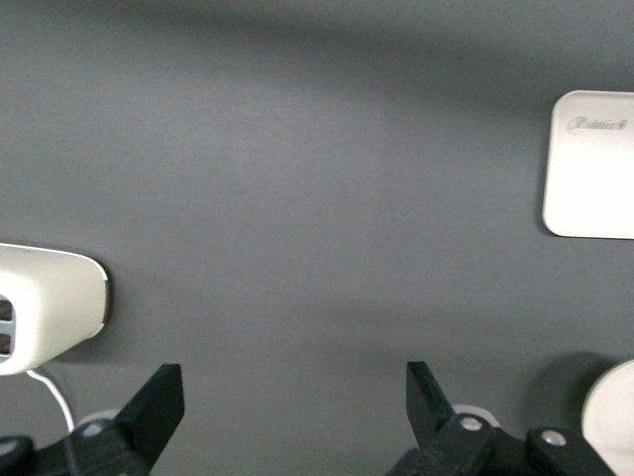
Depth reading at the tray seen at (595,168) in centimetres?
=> approximately 58.4 cm
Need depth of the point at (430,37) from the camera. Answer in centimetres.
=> approximately 57.1 cm
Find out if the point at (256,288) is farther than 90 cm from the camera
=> no
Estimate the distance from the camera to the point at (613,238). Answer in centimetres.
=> approximately 60.3 cm
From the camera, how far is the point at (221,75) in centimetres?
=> approximately 57.7 cm
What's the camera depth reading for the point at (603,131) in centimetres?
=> approximately 57.7 cm
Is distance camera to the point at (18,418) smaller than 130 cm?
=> yes
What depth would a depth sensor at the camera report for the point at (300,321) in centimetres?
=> approximately 62.0 cm
